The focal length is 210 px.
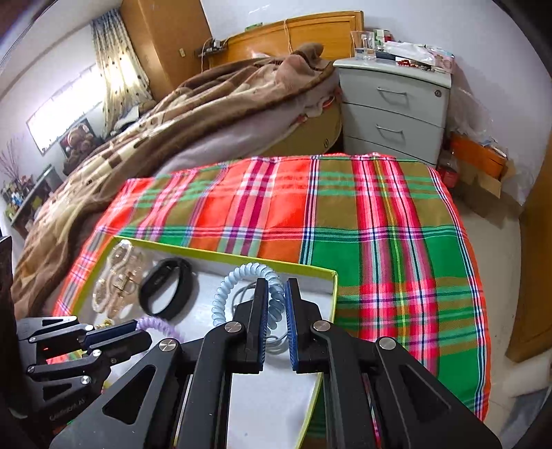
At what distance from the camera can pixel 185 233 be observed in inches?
9.20

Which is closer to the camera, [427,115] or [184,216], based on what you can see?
[184,216]

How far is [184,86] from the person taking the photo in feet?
3.390

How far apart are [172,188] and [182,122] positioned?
0.998ft

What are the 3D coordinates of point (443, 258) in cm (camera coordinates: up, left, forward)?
(-2.4, -15.1, 14.5)

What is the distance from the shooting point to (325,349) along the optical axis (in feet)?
0.228

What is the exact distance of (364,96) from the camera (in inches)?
22.35

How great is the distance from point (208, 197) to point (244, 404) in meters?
0.229

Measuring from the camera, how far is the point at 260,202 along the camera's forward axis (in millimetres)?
235

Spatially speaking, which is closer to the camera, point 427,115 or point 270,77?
point 427,115

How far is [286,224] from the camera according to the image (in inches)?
8.27

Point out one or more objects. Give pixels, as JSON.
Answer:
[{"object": "blue coil band", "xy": [242, 287]}]

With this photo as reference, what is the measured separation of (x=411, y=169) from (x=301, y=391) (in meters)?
0.270

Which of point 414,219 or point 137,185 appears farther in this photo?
point 137,185

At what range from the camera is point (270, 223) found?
0.217 metres

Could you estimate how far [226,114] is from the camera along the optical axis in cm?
49.5

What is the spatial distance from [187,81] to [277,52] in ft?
1.964

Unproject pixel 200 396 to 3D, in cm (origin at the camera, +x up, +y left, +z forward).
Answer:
(-4.6, 2.1, 4.3)
